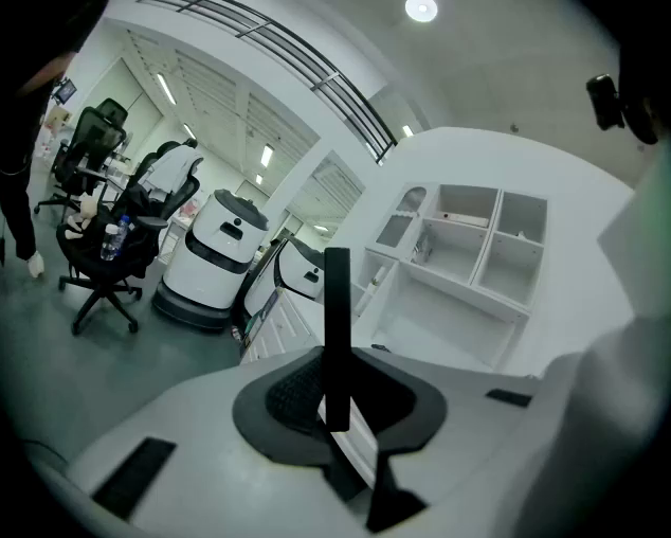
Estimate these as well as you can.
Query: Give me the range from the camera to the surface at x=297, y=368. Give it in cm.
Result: 7.2 centimetres
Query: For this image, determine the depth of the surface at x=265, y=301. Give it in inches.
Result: 51.2 inches
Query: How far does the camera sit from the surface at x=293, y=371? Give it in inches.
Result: 2.7 inches
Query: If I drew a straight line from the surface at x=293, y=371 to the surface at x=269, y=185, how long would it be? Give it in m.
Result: 6.444 metres
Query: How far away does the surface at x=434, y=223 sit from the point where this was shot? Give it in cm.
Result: 87.6 centimetres
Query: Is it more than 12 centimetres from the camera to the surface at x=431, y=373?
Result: no
